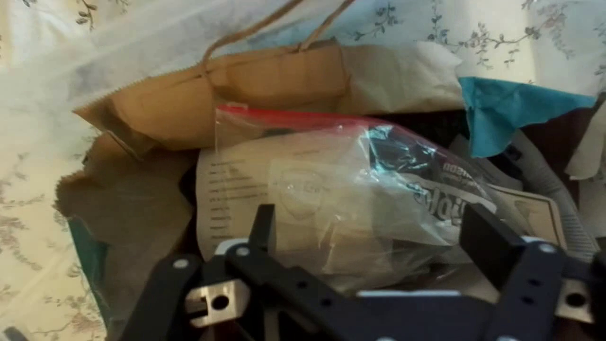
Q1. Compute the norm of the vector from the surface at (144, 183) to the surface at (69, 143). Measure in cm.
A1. 21.0 cm.

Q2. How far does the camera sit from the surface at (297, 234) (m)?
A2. 0.234 m.

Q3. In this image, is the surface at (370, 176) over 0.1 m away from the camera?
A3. Yes.

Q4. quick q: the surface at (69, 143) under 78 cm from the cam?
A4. Yes.

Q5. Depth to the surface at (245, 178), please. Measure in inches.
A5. 9.7 in.

